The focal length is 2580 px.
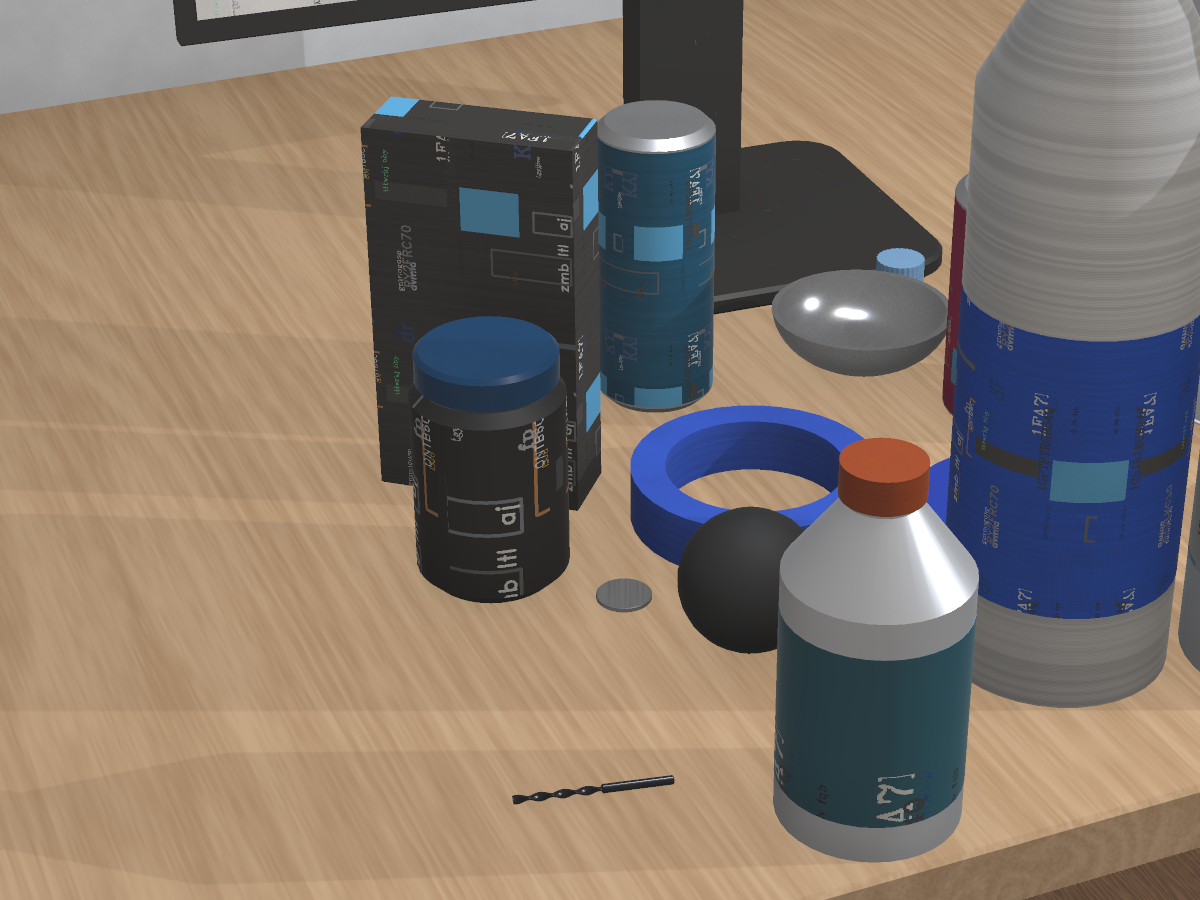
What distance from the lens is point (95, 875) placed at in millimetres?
892

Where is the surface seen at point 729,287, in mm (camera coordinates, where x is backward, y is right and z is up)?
(-1266, 63, 80)

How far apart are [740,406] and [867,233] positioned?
0.22m

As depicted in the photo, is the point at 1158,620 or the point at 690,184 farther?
the point at 690,184

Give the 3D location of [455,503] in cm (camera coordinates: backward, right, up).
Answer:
(-101.3, -5.7, -2.1)

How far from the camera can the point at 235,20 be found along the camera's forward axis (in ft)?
3.92

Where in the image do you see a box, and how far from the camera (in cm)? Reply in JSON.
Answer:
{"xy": [483, 250], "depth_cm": 105.3}

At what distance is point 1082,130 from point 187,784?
1.288ft

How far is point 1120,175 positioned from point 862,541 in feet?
0.50

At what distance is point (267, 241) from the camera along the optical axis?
1342 mm

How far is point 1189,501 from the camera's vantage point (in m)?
1.10

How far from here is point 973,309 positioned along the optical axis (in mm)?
924

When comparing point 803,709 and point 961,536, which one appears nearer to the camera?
point 803,709

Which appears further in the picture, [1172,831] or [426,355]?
[426,355]

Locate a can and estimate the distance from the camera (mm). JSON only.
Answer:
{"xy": [656, 254], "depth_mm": 1133}

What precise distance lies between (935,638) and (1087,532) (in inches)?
4.31

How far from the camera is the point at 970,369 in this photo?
36.80 inches

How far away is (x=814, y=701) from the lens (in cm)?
87.1

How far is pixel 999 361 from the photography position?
917mm
